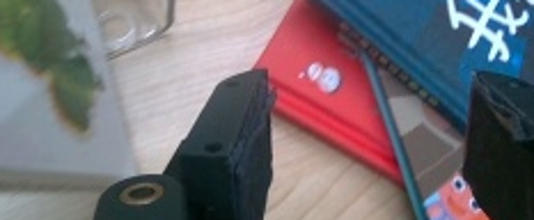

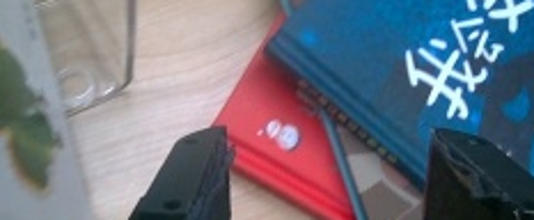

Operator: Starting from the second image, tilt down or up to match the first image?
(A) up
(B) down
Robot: B
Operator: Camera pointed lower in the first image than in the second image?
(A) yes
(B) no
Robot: A
